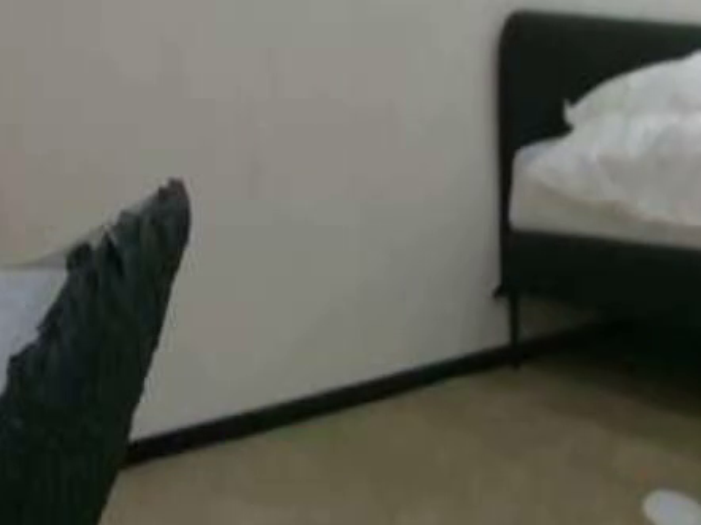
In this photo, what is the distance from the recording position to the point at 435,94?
212.2 cm

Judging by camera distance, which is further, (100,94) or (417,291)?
(417,291)

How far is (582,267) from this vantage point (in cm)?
197.3

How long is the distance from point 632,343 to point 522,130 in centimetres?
65.7

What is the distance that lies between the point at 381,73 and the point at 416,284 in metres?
0.441

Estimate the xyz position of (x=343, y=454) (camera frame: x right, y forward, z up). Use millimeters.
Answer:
(-10, 1764, -320)

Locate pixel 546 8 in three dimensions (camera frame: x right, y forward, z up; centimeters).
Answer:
(59.6, 228.5, 57.9)

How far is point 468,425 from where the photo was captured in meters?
1.863

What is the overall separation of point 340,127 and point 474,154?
1.429 ft

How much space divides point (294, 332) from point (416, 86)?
1.946 ft

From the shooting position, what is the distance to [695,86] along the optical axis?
197.8 cm

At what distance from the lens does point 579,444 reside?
5.564ft

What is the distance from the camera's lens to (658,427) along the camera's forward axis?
1.728 metres

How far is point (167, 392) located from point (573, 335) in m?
1.267

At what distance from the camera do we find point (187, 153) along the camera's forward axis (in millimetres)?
1811

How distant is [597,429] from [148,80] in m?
1.174

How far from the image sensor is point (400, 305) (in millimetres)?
2114

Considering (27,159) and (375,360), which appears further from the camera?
(375,360)

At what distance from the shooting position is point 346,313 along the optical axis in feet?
6.689

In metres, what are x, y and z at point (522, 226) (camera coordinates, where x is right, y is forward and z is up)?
(0.494, 2.177, 0.078)
